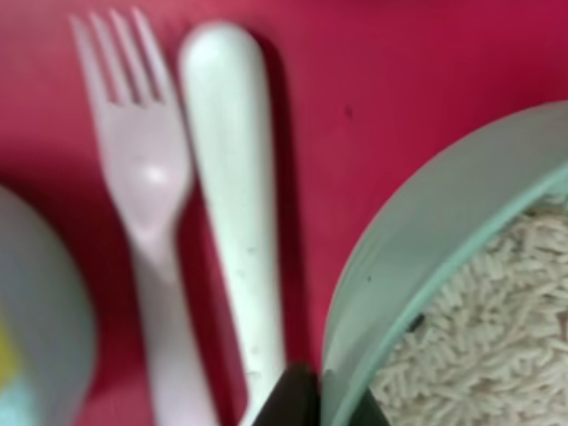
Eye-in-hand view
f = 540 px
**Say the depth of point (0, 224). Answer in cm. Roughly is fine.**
The camera is separated from point (0, 224) by 14 cm.

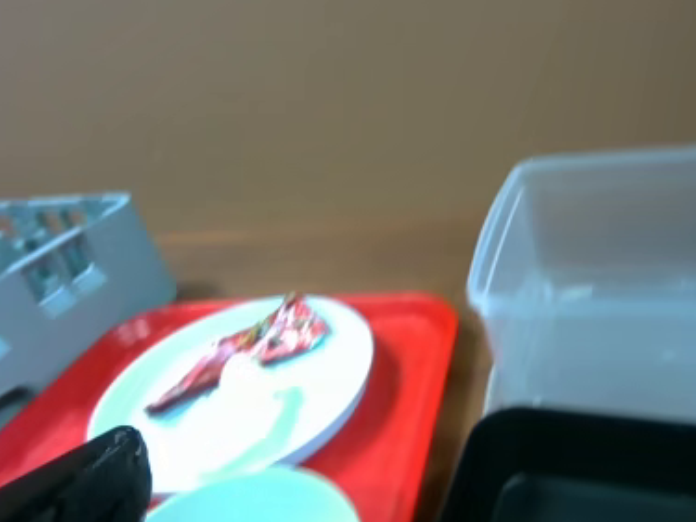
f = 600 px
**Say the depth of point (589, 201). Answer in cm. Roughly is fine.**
The camera is separated from point (589, 201) by 41 cm.

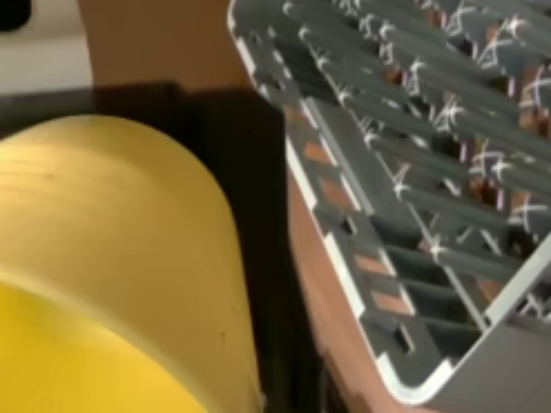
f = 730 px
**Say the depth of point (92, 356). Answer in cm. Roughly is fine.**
The camera is separated from point (92, 356) by 13 cm.

